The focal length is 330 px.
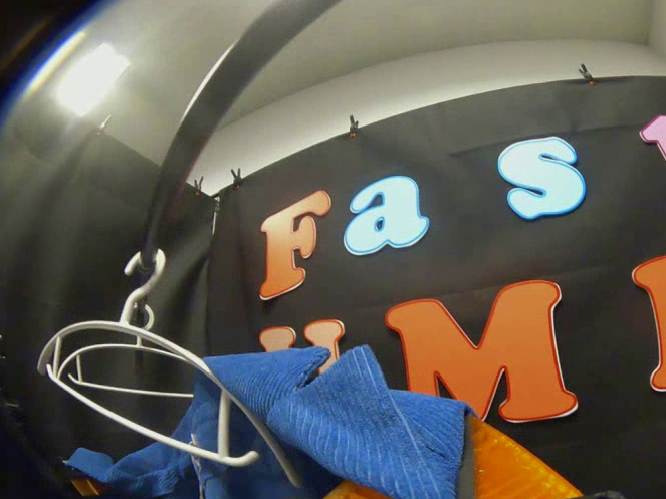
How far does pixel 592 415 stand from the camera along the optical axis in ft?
1.128

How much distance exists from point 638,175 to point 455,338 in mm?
604

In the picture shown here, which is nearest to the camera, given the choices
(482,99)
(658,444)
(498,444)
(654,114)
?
(498,444)

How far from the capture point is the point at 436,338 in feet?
1.957

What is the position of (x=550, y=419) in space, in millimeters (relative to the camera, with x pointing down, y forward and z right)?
(349, 391, 363)

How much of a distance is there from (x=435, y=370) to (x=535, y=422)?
0.234 meters

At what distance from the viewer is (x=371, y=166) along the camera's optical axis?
0.954m

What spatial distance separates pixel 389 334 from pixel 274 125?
6.225ft

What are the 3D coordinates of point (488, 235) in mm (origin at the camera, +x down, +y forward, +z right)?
(-39, 621, 329)

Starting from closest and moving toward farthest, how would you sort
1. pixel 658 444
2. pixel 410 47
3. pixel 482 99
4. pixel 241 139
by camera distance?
pixel 658 444
pixel 482 99
pixel 410 47
pixel 241 139

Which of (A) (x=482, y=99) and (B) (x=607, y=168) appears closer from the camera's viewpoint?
(B) (x=607, y=168)

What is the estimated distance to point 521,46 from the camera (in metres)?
1.285

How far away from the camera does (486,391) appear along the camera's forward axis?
491mm

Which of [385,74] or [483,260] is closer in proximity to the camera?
[483,260]

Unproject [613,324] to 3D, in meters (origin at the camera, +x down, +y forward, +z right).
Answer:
(0.148, 0.386, 0.485)

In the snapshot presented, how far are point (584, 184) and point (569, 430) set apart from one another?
0.594 m

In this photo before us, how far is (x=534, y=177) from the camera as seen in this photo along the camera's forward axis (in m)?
0.607

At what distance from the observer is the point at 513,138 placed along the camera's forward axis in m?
0.697

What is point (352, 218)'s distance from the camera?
890 mm

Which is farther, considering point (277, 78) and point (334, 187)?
point (277, 78)

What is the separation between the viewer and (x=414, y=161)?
86.1cm

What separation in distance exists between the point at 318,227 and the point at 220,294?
0.451m

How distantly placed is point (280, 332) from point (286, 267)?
0.218 m
